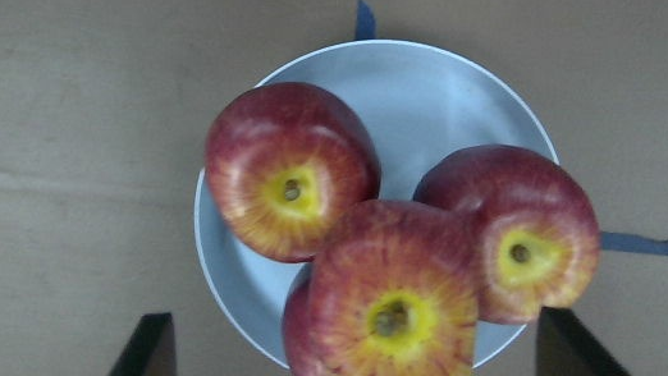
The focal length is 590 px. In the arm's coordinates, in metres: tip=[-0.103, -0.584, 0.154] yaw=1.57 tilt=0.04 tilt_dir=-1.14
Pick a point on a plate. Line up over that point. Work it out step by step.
Plate: at (434, 104)
Spot straight below the gripper: (350, 279)
Error right in the image ≈ 0.045 m
Error up in the image ≈ 0.045 m
Image right, in the arm's axes = (cos(yaw), sin(yaw)) = (cos(1.57), sin(1.57)) = (0.001, 1.000)
Image up, in the arm's axes = (-sin(yaw), cos(yaw)) = (-1.000, 0.001)
Move = error right · image right + error up · image up = 0.045 · (0.001, 1.000) + 0.045 · (-1.000, 0.001) = (-0.045, 0.045) m
Goal = tip + move = (-0.103, -0.584) + (-0.045, 0.045) = (-0.148, -0.539) m
Length of the move = √((-0.045)² + 0.045²) = 0.064 m
Lined up before the move (within 0.02 m)? 0.064 ≥ 0.02, so no
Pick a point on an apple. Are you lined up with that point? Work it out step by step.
Apple: at (392, 313)
Spot straight below the gripper: (350, 279)
Error right in the image ≈ 0.013 m
Error up in the image ≈ -0.013 m
Image right, in the arm's axes = (cos(yaw), sin(yaw)) = (cos(1.57), sin(1.57)) = (0.001, 1.000)
Image up, in the arm's axes = (-sin(yaw), cos(yaw)) = (-1.000, 0.001)
Move = error right · image right + error up · image up = 0.013 · (0.001, 1.000) + (-0.013) · (-1.000, 0.001) = (0.013, 0.013) m
Goal = tip + move = (-0.103, -0.584) + (0.013, 0.013) = (-0.090, -0.571) m
Length of the move = √(0.013² + 0.013²) = 0.018 m
Lined up (within 0.02 m)? 0.018 < 0.02, so yes
